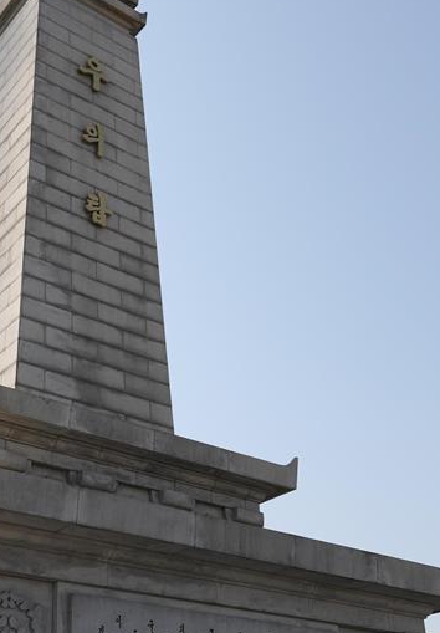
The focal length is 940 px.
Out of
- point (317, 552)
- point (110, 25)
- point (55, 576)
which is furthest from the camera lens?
point (110, 25)

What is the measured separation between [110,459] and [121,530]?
1621 millimetres

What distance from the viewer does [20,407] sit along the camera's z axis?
1027 centimetres

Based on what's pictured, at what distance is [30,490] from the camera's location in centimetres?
929

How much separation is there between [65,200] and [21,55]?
317 cm

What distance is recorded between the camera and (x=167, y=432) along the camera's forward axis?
39.4 feet

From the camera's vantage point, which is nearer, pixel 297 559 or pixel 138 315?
pixel 297 559

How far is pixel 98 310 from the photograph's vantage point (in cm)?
1270

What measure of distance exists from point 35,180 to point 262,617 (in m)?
6.56

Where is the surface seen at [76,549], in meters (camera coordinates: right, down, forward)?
(-1.52, 2.47, 9.78)

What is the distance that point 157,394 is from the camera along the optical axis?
41.7 ft

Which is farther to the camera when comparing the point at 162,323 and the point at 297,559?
the point at 162,323

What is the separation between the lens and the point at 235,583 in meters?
11.0

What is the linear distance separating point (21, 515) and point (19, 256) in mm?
4169

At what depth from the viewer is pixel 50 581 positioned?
9.58m

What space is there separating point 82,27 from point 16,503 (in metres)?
9.28

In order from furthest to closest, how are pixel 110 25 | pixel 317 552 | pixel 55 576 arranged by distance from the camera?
1. pixel 110 25
2. pixel 317 552
3. pixel 55 576

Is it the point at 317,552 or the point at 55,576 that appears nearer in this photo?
the point at 55,576

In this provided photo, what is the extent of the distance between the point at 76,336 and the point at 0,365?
3.61ft

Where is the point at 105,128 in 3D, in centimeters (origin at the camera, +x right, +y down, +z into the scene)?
(-179, -289, 1468)

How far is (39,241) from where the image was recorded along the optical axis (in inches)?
491

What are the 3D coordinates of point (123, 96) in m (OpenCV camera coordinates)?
(-1.58, -3.58, 15.53)

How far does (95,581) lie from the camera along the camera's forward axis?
981 centimetres
